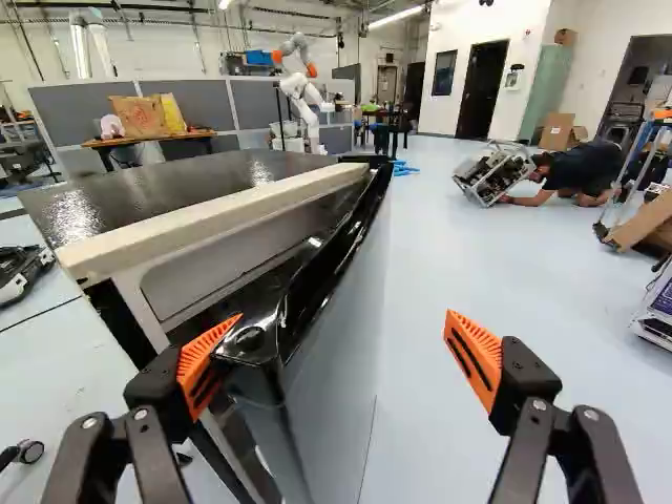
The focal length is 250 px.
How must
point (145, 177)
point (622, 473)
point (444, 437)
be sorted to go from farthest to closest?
point (444, 437)
point (145, 177)
point (622, 473)

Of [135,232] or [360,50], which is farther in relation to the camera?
[360,50]

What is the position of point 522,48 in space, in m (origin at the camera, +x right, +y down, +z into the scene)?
(3.548, -4.359, 4.902)

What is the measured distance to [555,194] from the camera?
281.9 centimetres

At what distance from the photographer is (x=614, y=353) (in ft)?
3.462

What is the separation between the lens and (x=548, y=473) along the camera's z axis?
693 millimetres

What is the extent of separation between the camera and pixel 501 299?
1328 millimetres

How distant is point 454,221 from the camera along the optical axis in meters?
2.244

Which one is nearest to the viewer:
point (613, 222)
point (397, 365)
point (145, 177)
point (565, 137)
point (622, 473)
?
point (622, 473)

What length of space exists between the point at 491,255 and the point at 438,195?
1334mm

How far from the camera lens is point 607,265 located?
1615 millimetres

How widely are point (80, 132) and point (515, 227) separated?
392.7 cm

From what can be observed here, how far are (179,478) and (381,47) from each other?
972.9cm

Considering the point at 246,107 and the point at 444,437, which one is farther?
the point at 246,107

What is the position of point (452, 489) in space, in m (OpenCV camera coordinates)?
(0.280, 0.604, 0.655)

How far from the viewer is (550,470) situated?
2.300ft

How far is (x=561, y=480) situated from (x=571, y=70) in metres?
7.467

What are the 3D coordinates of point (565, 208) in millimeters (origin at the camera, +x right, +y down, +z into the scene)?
(2203, -559, 2488)

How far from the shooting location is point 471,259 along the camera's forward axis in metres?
1.670

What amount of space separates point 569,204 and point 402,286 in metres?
2.468

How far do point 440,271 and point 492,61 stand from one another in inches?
260.07

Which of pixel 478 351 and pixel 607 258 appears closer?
pixel 478 351

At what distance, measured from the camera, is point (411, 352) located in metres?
1.030
